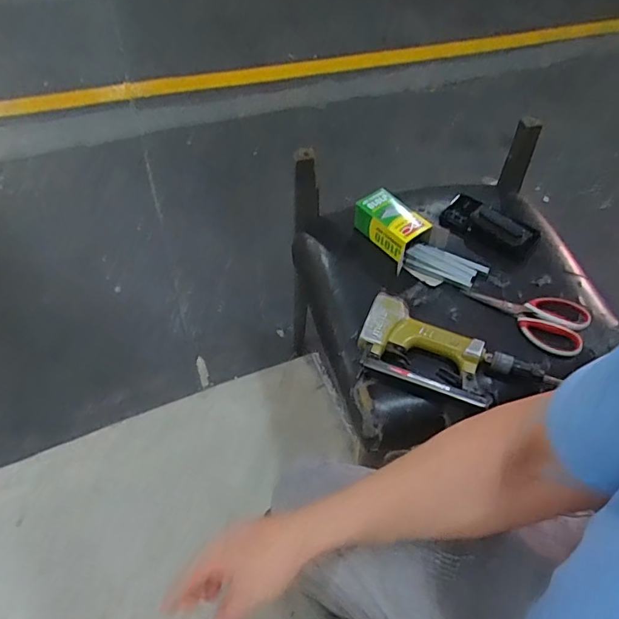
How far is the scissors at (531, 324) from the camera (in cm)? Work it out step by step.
Edge pixels: (463, 290), (582, 330)
Actual size parallel to the image plane ≈ 19.2 cm
Apparent size = √((582 − 463)² + (330 − 290)²) = 126 px
Focal length ≈ 490 px
Distance from the camera = focal length × actual size ÷ apparent size = 490 × 19.2 ÷ 126 = 74.7 cm
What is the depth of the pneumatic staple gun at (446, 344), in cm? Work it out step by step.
Edge pixels: (364, 352), (492, 400)
Actual size parallel to the image plane ≈ 19.2 cm
Apparent size = √((492 − 364)² + (400 − 352)²) = 137 px
Distance from the camera = focal length × actual size ÷ apparent size = 490 × 19.2 ÷ 137 = 68.7 cm
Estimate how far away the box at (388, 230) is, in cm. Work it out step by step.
Edge pixels: (356, 201), (411, 243)
Actual size parallel to the image plane ≈ 11.4 cm
Apparent size = √((411 − 356)² + (243 − 201)²) = 69 px
Distance from the camera = focal length × actual size ÷ apparent size = 490 × 11.4 ÷ 69 = 81.0 cm
